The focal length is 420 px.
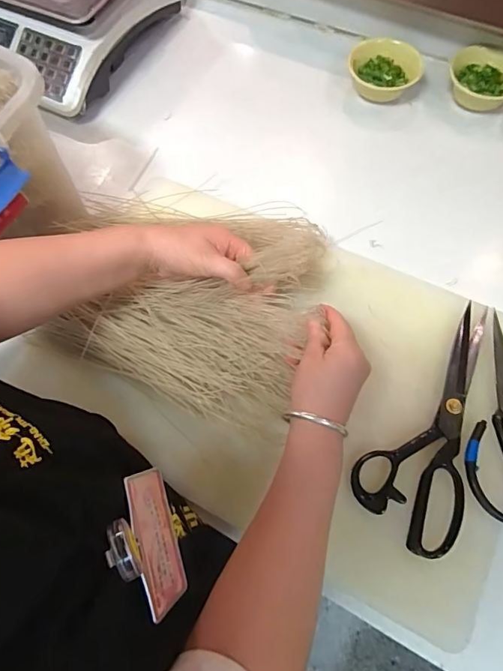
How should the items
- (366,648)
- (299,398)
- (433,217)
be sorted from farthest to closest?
1. (366,648)
2. (433,217)
3. (299,398)

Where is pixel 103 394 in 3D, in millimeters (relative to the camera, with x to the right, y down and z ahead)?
(-171, 66, 483)

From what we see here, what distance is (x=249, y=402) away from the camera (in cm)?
45.7

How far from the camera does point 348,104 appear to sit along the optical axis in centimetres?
65.5

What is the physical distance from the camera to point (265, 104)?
66.0 cm

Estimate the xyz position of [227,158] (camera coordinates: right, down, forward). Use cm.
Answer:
(-3.7, -27.2, 62.8)

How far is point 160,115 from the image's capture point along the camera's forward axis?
2.124 ft

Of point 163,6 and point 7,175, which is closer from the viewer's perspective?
point 7,175

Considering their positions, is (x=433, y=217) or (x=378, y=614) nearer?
(x=378, y=614)

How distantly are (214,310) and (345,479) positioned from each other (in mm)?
224

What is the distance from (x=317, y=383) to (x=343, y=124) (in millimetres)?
463

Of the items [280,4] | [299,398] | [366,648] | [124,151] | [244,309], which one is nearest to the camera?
[299,398]

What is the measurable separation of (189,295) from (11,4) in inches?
22.17

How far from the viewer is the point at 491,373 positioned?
46.6 centimetres

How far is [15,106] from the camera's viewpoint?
38.5 cm

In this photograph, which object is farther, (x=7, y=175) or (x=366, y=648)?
(x=366, y=648)

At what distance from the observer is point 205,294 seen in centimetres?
46.2

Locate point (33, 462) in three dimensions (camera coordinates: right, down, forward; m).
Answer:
(-0.128, 0.073, 0.247)

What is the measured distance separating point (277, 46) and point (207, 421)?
2.119ft

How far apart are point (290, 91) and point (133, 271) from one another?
45.3 centimetres

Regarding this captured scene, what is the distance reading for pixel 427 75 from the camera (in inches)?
26.65

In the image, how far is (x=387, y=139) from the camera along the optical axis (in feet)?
2.03

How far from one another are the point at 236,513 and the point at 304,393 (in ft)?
0.52
